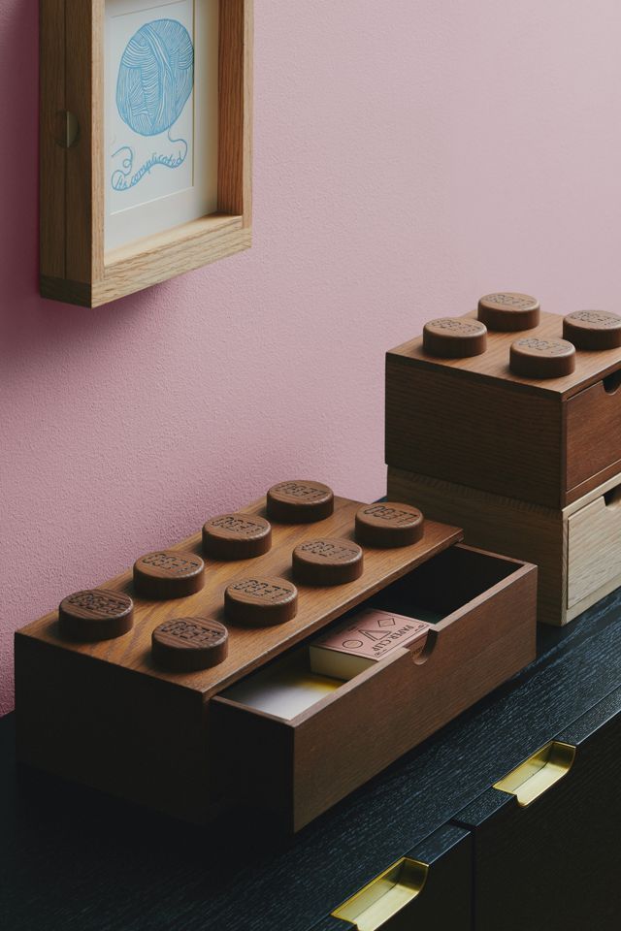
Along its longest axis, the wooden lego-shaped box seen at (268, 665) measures 1.1 feet.
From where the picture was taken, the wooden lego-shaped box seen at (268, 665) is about 5.4 feet away.
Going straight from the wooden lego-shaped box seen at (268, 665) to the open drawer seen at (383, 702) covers 0.3 feet.
